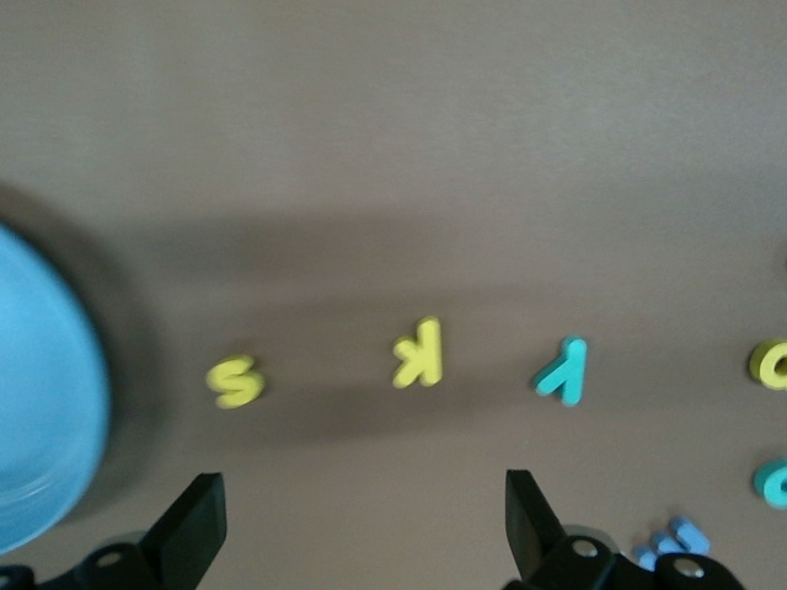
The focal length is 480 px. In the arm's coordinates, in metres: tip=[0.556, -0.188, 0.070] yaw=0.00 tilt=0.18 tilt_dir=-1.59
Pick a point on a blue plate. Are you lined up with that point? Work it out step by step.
Blue plate: pixel (53, 363)
Going straight down, the gripper lands at: (377, 377)
Offset right in the picture ≈ -0.162 m
Offset up in the picture ≈ 0.013 m
Picture right, in the arm's axes = (cos(yaw), sin(yaw)) = (cos(0.00), sin(0.00)) = (1.000, 0.000)
Picture up, in the arm's axes = (-sin(yaw), cos(yaw)) = (0.000, 1.000)
Move = offset right × picture right + offset up × picture up = -0.162 × (1.000, 0.000) + 0.013 × (0.000, 1.000) = (-0.162, 0.013) m
Target = tip + move = (0.556, -0.188) + (-0.162, 0.013) = (0.394, -0.175) m
Length of the move = √((-0.162)² + 0.013²) = 0.163 m
Lined up (within 0.02 m)? 0.163 ≥ 0.02, so no
